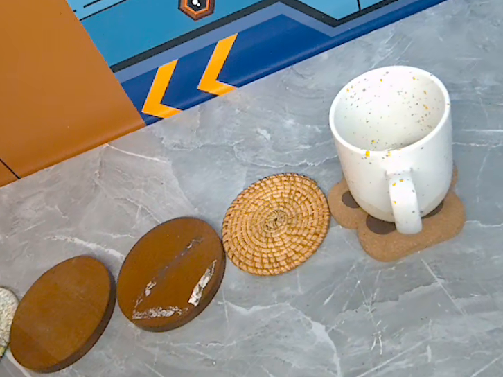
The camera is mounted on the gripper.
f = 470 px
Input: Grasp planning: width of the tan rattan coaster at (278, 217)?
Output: approx. 105 millimetres
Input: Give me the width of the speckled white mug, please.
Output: approx. 83 millimetres
